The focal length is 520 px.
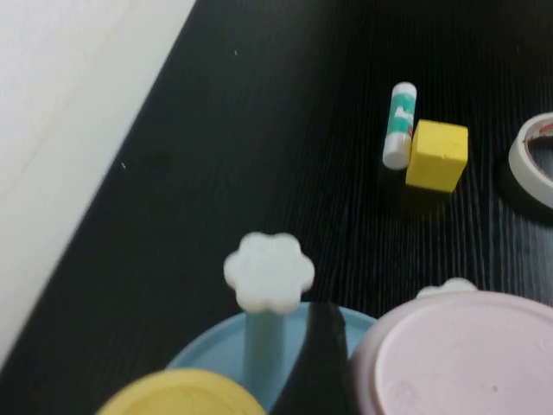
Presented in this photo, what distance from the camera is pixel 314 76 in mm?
487

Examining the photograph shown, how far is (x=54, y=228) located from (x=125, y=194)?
65 millimetres

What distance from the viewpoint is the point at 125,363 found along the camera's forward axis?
1.037 ft

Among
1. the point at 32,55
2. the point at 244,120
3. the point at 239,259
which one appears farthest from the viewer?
the point at 244,120

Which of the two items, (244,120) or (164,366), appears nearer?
(164,366)

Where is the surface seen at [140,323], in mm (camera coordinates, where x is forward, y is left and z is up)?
(332, 87, -70)

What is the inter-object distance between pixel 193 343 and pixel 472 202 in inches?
8.98

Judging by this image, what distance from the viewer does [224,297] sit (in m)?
0.346

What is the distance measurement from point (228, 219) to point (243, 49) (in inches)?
8.01

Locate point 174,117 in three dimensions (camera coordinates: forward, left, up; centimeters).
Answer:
(44.7, 8.8, 8.1)

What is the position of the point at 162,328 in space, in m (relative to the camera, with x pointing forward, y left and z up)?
(0.331, 0.073, -0.073)

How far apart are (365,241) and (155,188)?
0.527 feet

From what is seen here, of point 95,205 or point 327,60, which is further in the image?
point 327,60

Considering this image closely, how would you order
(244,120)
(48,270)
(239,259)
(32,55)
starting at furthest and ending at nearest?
(244,120)
(48,270)
(32,55)
(239,259)

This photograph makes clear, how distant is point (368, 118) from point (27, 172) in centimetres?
27.4

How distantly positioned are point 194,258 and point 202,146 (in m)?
0.108

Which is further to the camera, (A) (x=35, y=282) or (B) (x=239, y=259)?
(A) (x=35, y=282)

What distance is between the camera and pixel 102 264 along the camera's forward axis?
356mm

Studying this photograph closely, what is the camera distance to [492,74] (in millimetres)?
493

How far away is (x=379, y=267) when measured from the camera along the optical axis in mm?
359

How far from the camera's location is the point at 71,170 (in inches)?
13.58

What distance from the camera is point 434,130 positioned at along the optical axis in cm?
39.6

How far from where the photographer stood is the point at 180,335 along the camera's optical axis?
1.077 feet
